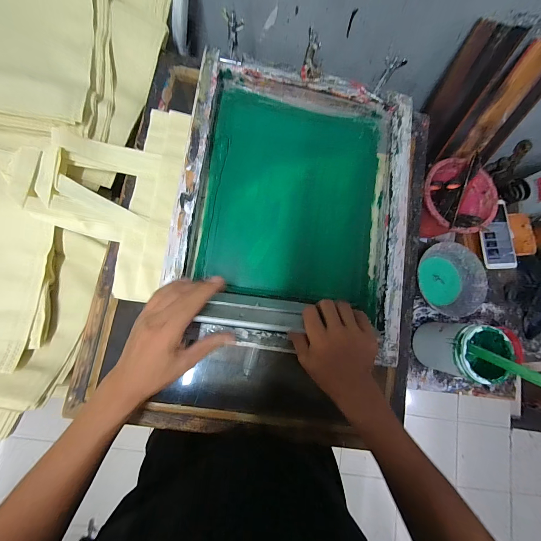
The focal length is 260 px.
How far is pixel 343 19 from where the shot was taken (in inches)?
18.43

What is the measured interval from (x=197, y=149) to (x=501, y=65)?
554 millimetres

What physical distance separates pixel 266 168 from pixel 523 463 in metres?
1.932

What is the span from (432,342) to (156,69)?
2.346ft

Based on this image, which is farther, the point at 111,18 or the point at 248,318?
the point at 111,18

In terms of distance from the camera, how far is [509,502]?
1.273 meters

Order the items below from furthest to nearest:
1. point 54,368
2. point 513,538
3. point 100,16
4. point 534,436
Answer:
1. point 534,436
2. point 513,538
3. point 100,16
4. point 54,368

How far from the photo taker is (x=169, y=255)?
36.2 centimetres

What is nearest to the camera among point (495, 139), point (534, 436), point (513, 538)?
point (495, 139)

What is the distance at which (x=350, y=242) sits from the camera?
17.29 inches

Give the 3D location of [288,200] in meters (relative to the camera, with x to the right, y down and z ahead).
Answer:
(0.030, -0.116, 0.434)

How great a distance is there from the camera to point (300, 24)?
0.477 metres

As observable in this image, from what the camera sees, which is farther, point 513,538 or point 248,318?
point 513,538

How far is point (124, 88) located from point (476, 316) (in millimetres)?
856

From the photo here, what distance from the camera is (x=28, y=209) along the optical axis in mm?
349

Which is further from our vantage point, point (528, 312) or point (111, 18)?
point (528, 312)

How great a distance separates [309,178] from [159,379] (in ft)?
1.202

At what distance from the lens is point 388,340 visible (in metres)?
0.391

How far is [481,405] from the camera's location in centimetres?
134.6

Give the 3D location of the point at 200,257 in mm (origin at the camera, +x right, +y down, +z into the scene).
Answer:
(-108, -20, 404)

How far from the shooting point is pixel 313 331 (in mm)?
313

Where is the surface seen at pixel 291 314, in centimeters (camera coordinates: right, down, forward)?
(2.8, 5.8, 34.8)

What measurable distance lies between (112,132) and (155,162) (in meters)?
0.091
